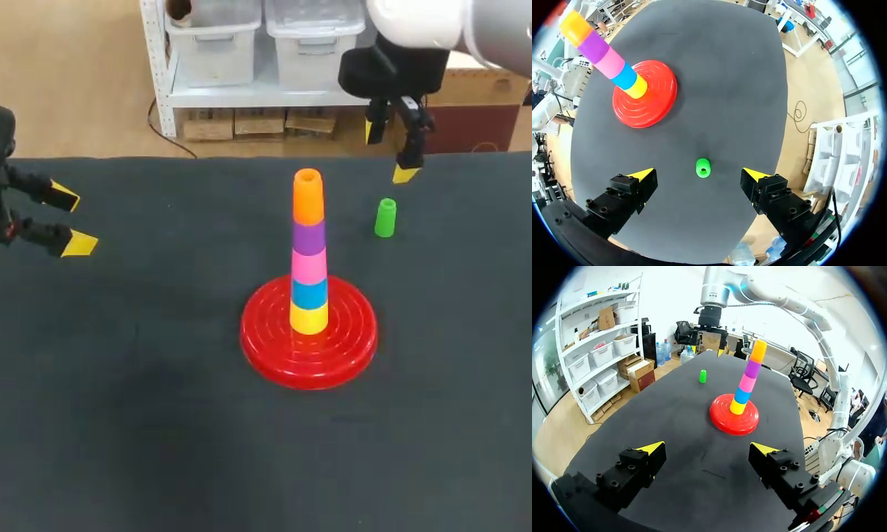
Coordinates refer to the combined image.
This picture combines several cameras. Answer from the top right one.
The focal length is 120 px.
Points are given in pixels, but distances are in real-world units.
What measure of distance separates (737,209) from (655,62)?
411 mm

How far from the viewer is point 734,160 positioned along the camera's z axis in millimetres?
240

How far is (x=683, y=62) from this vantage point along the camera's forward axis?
0.259 m

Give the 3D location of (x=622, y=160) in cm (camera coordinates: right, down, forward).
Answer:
(-20.5, 7.7, 23.9)

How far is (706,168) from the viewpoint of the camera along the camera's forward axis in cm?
19.0

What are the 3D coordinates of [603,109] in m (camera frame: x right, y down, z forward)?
(-0.293, -0.057, 0.249)

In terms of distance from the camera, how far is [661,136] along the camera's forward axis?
0.245 metres

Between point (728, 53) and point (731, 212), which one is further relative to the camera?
point (728, 53)

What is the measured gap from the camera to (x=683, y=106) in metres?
0.250

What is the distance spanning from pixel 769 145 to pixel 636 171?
32.4 cm

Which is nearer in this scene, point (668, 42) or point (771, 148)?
point (771, 148)

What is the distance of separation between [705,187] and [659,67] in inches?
11.58

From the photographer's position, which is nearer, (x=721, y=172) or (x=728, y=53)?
(x=721, y=172)

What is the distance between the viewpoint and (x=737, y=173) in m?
0.237

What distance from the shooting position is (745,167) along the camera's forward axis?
0.781 ft

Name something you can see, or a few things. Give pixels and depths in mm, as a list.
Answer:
- green cylinder [703, 168]: 190 mm

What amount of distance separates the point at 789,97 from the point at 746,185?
4.439 ft

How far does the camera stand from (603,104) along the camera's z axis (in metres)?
0.250
